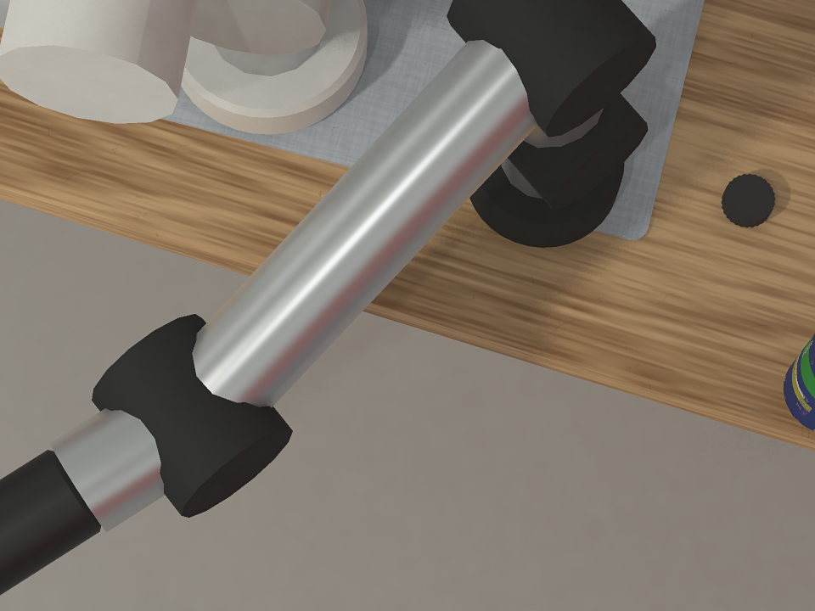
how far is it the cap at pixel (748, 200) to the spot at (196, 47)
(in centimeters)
35
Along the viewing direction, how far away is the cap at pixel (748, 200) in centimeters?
125
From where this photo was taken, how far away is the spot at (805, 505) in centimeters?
203
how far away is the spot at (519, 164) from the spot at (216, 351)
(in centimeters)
23
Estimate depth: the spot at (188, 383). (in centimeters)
104
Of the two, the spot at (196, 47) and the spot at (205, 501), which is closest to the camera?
spot at (205, 501)
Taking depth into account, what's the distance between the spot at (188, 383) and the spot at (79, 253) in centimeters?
108
